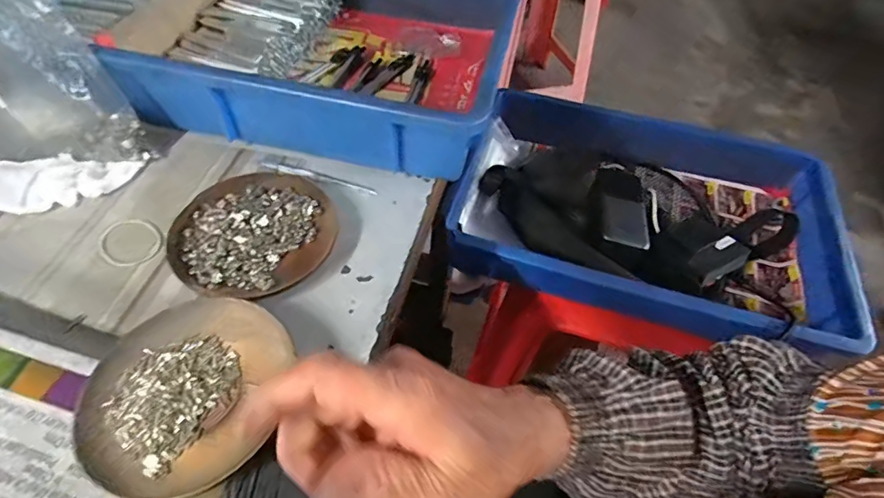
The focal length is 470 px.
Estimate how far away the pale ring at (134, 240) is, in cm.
35.1
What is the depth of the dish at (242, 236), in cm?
35.2
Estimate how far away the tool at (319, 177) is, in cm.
40.2
